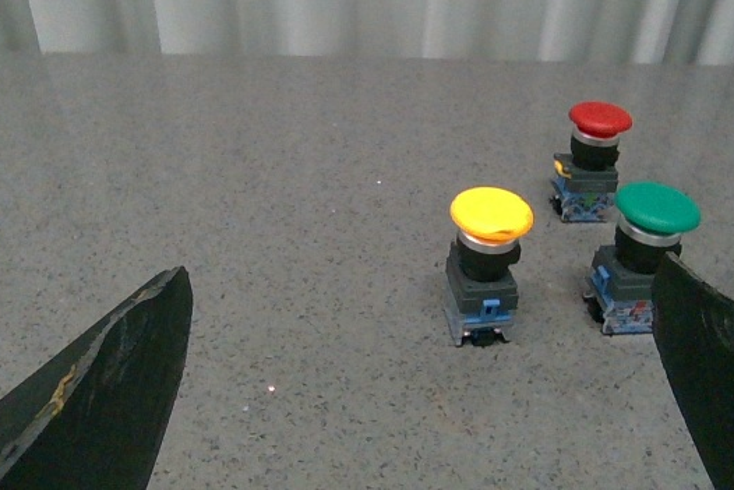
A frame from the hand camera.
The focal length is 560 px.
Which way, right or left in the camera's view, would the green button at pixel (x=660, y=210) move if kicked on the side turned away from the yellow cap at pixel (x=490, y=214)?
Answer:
left
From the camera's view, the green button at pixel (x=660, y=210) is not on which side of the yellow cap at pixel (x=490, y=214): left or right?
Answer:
left
